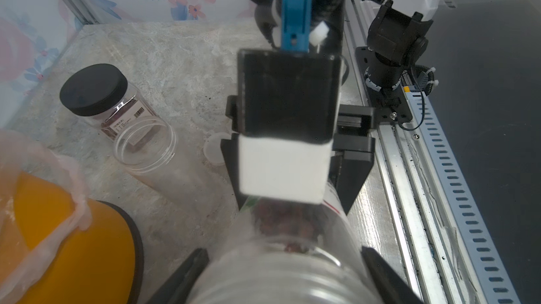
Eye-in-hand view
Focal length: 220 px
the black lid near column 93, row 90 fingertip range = 0.372 m.
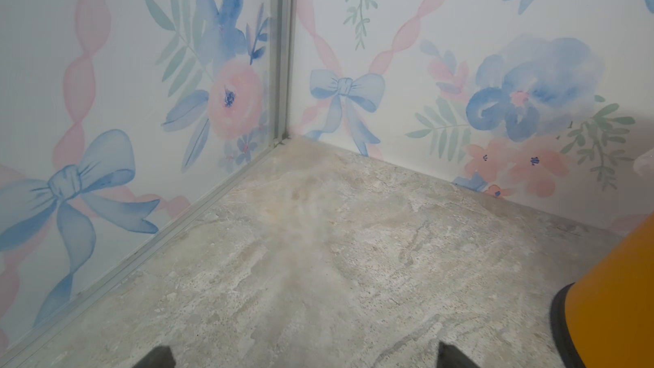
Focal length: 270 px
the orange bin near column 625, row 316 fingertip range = 0.277 m.
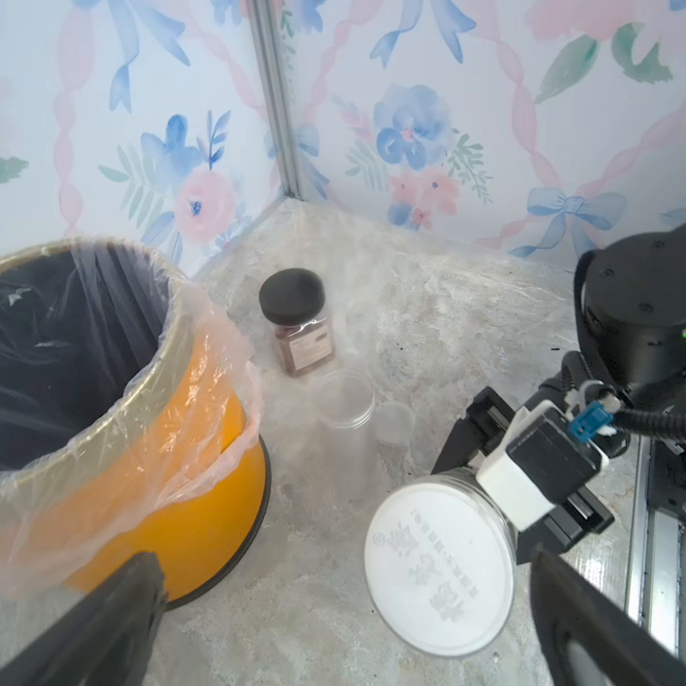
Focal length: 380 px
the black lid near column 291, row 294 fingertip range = 0.419 m.
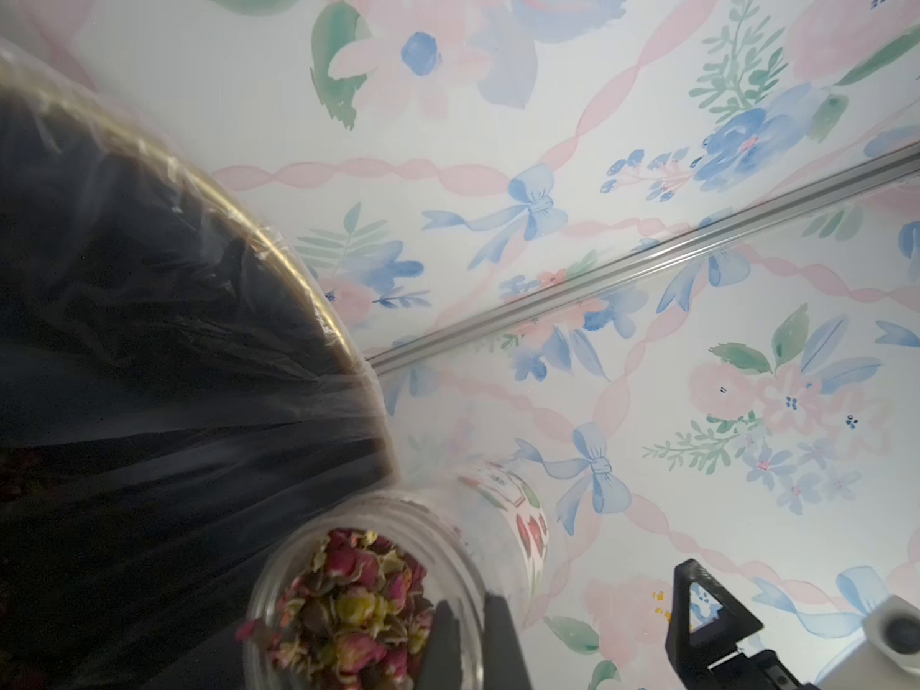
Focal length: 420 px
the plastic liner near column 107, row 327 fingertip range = 0.185 m.
